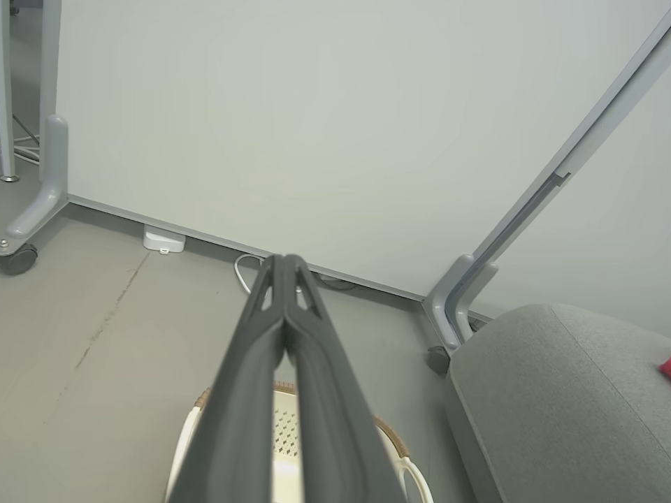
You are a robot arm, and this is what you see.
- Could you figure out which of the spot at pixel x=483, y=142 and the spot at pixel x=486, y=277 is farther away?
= spot at pixel x=486, y=277
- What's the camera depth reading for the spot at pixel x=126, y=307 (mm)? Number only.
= 616
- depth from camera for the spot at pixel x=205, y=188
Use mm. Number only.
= 698
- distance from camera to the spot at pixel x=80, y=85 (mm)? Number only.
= 548
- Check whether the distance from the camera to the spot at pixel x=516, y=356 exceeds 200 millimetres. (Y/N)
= Y
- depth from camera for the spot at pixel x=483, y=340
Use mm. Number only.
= 666
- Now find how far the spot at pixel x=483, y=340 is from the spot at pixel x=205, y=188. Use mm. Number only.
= 623
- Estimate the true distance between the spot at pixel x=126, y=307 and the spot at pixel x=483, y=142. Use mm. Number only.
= 784
